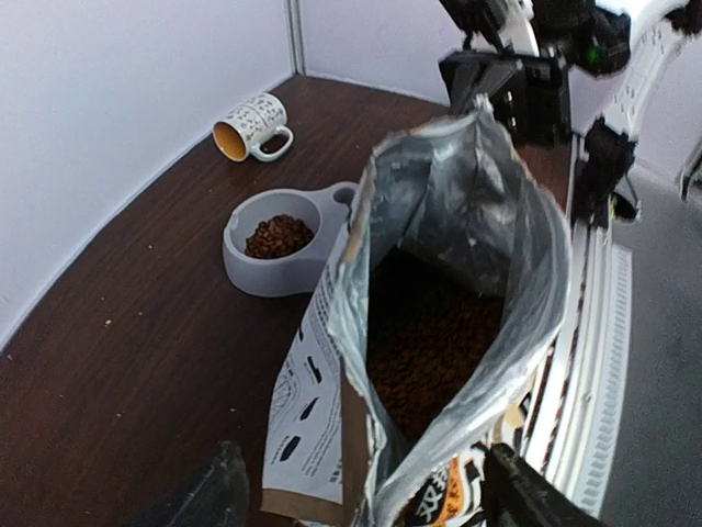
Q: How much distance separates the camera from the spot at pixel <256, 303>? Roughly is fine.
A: It's roughly 18 inches from the lens.
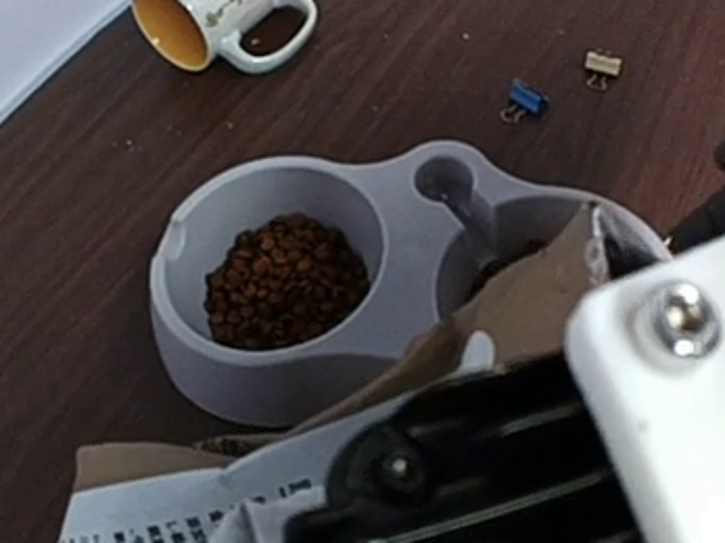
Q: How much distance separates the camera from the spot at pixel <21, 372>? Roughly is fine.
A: It's roughly 16 inches from the lens.
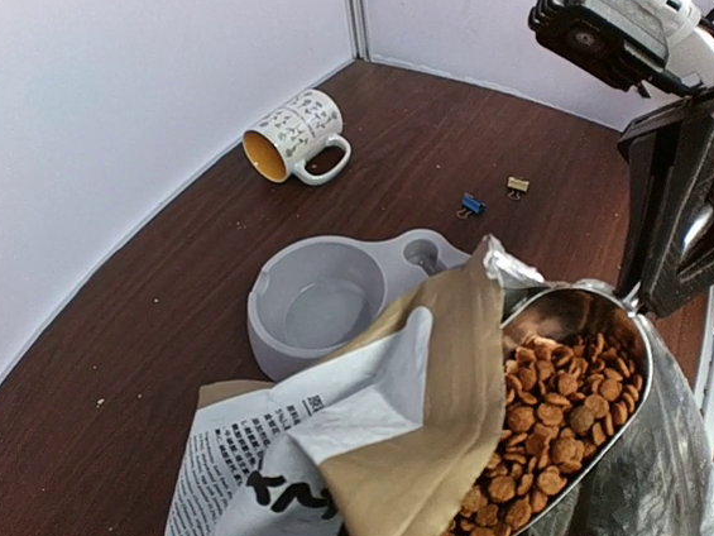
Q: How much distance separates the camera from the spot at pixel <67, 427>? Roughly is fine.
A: It's roughly 15 inches from the lens.
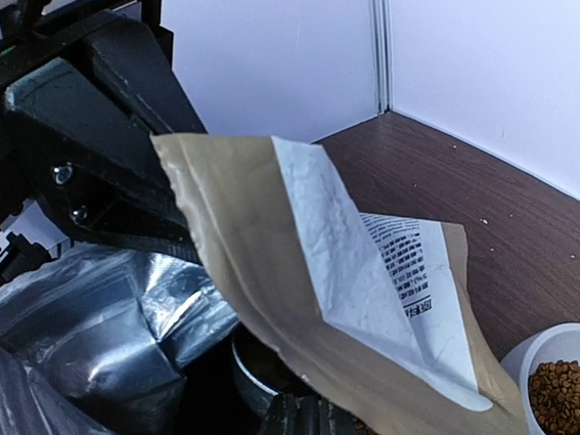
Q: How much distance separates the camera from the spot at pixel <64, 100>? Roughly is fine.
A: It's roughly 3 inches from the lens.
